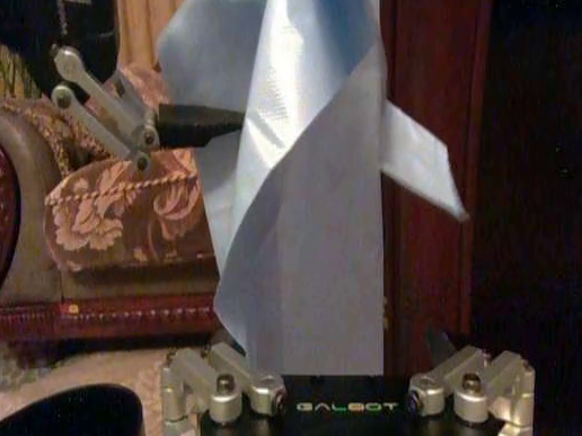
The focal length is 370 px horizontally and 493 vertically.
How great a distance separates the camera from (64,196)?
1007 millimetres

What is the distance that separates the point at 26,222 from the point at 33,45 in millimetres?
1098

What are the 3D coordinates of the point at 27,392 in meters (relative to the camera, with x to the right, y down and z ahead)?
(-0.740, 0.370, 1.086)

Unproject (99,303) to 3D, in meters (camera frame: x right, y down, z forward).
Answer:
(-0.559, 0.189, 1.117)

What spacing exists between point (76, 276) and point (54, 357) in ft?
0.906

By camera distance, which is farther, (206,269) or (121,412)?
(206,269)

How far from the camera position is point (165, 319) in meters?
1.107

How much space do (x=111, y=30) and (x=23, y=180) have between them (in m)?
1.097

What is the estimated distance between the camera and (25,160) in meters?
1.067

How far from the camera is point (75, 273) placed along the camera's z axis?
3.597 ft

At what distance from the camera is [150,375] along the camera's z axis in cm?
110.0

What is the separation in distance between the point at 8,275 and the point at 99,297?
0.265 meters

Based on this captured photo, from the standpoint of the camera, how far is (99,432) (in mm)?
578

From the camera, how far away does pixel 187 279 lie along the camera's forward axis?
3.474 ft

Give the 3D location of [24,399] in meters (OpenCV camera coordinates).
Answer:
(-0.731, 0.375, 1.060)

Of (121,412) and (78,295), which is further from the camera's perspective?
(78,295)

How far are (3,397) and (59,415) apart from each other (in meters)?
0.719

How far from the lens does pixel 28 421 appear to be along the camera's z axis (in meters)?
0.537

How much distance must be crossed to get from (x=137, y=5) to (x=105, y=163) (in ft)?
5.623

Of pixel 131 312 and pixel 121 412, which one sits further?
pixel 131 312

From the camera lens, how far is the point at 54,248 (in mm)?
1011
